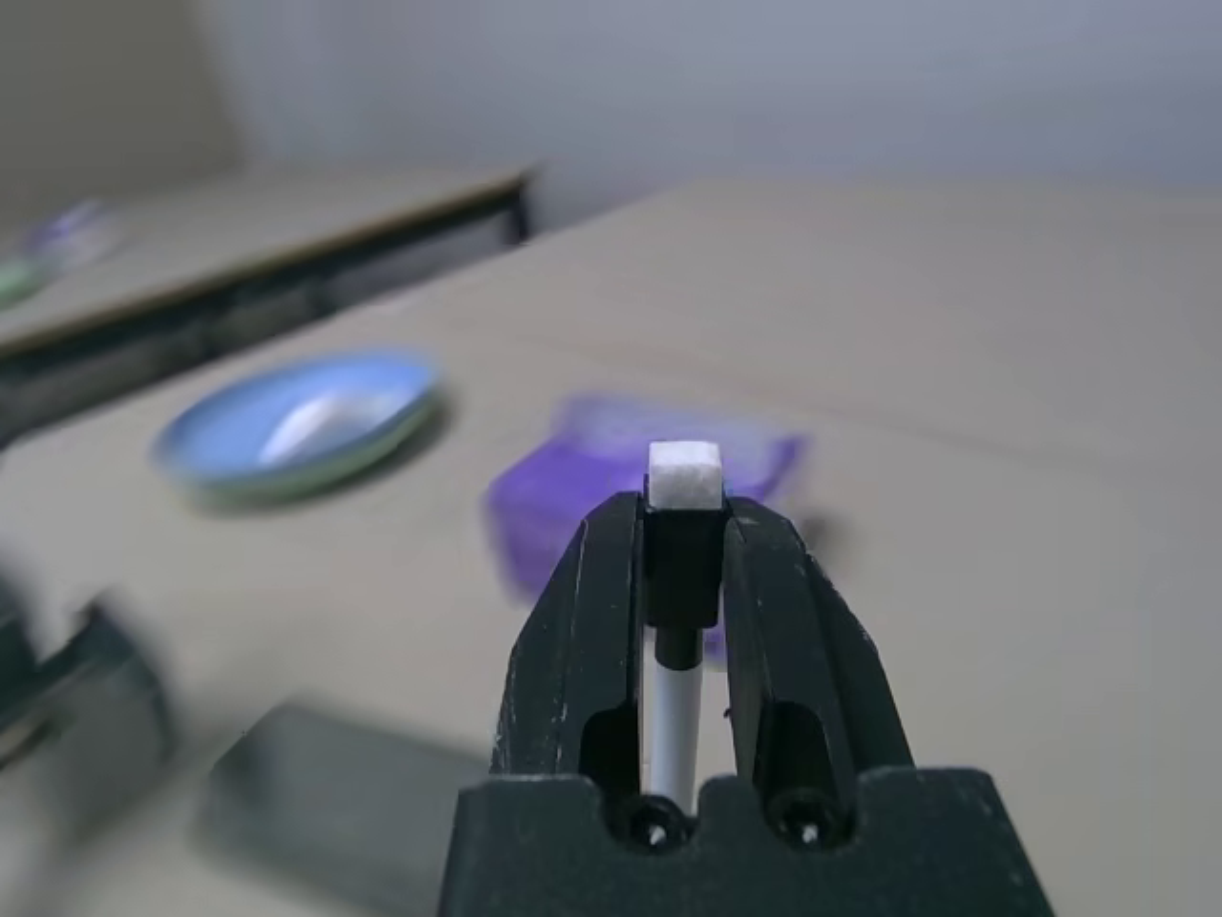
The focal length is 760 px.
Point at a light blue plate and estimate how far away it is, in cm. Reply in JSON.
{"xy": [210, 449], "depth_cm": 53.1}
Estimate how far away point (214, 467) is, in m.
0.50
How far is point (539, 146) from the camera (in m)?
1.57
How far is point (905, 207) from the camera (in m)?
0.88
